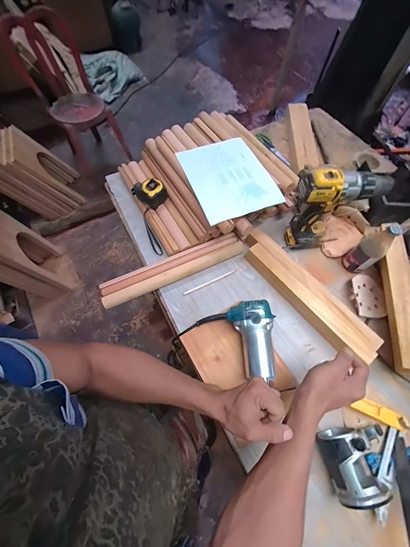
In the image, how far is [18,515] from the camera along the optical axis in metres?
0.16

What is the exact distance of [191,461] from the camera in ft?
1.58

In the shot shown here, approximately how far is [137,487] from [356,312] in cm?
59.2

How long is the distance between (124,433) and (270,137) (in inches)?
40.52

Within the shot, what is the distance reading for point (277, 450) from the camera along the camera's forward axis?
328 mm

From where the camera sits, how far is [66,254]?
1705mm

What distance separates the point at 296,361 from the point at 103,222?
1.75 metres

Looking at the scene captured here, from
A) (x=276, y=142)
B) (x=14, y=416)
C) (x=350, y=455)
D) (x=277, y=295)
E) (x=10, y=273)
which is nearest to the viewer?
(x=14, y=416)

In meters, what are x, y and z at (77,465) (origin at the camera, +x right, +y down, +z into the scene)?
(-0.125, 0.188, 0.229)

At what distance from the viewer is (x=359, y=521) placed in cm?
43.8

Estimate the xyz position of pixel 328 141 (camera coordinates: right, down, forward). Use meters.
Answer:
(0.471, -0.502, 0.889)

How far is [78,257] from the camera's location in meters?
1.71

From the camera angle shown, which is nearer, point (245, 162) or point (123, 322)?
point (245, 162)

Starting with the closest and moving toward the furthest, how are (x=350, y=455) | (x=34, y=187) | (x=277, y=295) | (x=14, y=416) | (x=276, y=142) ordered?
(x=14, y=416) < (x=350, y=455) < (x=277, y=295) < (x=276, y=142) < (x=34, y=187)

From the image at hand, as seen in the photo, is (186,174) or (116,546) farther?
(186,174)

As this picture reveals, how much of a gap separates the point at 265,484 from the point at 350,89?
8.020 feet

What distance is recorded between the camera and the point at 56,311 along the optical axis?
1.51m

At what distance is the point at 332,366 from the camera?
36.1 cm

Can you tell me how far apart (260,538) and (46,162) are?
92.16 inches

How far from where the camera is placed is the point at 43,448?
0.21 m

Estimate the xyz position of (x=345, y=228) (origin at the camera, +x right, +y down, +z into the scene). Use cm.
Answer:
(42.6, -13.6, 70.7)

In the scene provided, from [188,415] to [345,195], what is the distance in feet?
1.97

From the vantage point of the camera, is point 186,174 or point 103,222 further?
point 103,222
